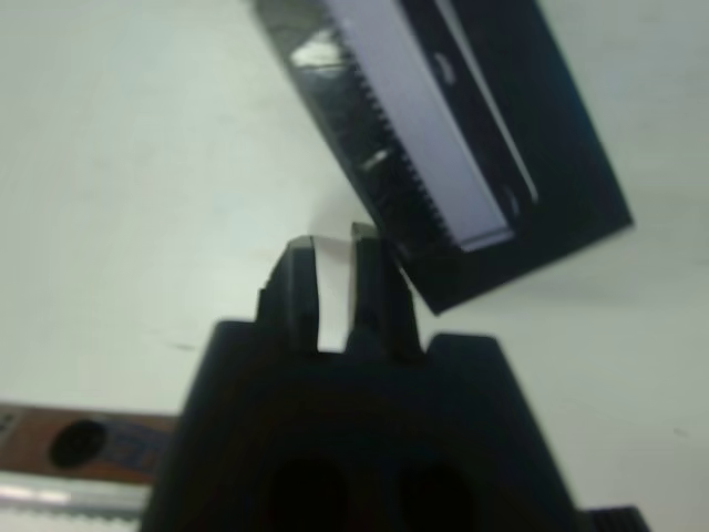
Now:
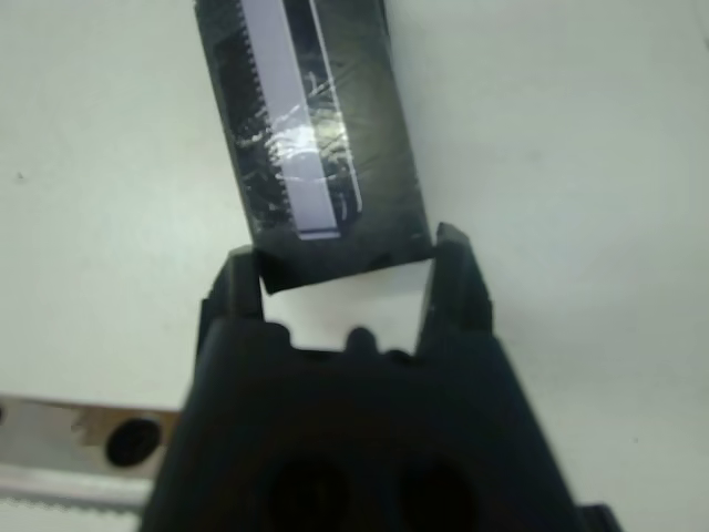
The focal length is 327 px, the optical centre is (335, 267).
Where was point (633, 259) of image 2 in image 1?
out of view
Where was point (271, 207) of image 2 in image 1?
moved
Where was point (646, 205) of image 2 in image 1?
out of view
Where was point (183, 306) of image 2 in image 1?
out of view
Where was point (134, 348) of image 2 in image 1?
[94, 35]
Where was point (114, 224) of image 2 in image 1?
out of view
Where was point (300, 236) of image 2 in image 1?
moved
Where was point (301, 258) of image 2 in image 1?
moved
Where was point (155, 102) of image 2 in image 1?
out of view
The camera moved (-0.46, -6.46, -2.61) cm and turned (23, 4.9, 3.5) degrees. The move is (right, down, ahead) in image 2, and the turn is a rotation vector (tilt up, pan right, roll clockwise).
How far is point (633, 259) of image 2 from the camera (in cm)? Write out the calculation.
Match in image 1: out of view, so can't triangulate
Estimated depth ≈ 13.3 cm
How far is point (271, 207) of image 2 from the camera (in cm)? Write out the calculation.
Match in image 1: it moved, so can't triangulate
Estimated depth ≈ 10.2 cm
